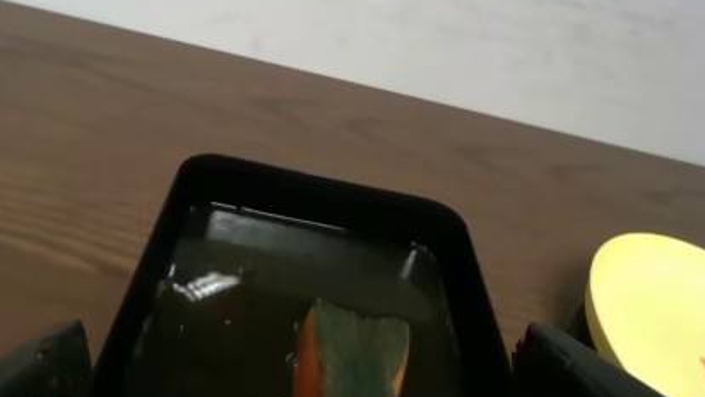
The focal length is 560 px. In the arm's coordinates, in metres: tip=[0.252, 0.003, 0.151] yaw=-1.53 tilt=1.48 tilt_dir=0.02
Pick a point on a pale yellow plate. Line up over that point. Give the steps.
Pale yellow plate: pixel (693, 324)
Where the gripper would land: below the image
Offset right in the image: about 0.288 m
Offset up in the image: about 0.180 m
Image right, in the arm's axes = (cos(yaw), sin(yaw)) = (cos(-1.53), sin(-1.53)) = (0.041, -0.999)
Image up, in the arm's axes = (-sin(yaw), cos(yaw)) = (0.999, 0.041)
Move = offset right * image right + offset up * image up = 0.288 * (0.041, -0.999) + 0.180 * (0.999, 0.041) = (0.192, -0.280) m
Goal = tip + move = (0.252, 0.003) + (0.192, -0.280) = (0.444, -0.277) m
Length of the move = sqrt(0.192^2 + (-0.280)^2) = 0.340 m
Lined up to begin with (within 0.02 m)? 0.340 >= 0.02, so no
